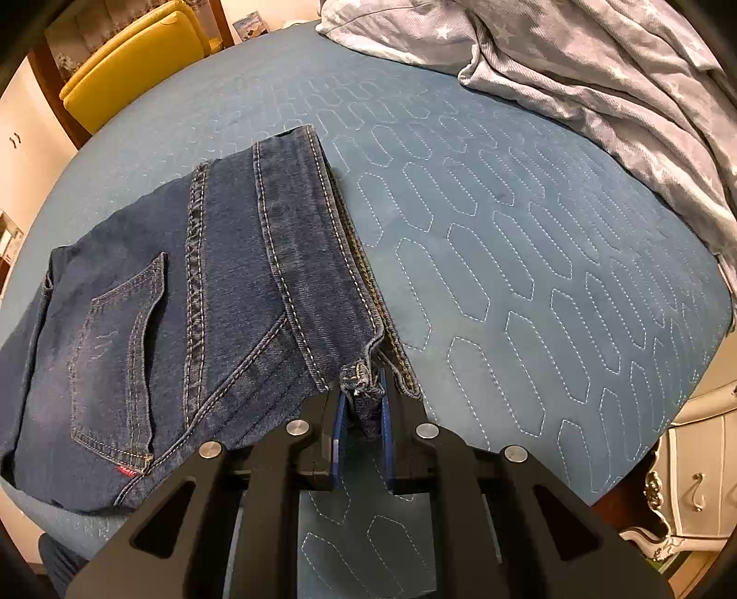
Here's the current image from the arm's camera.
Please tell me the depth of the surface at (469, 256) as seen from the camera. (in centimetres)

roughly 15.3 cm

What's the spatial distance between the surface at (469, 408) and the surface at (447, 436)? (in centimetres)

roughly 5.2 cm

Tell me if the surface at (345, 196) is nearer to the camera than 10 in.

yep

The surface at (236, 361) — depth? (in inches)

roughly 4.6 in

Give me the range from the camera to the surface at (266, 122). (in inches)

roughly 9.9 in

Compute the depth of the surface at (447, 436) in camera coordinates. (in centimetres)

roughly 7.3 cm

